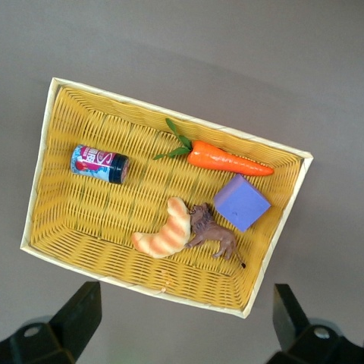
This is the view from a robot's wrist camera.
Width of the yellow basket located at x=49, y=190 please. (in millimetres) 380 mm
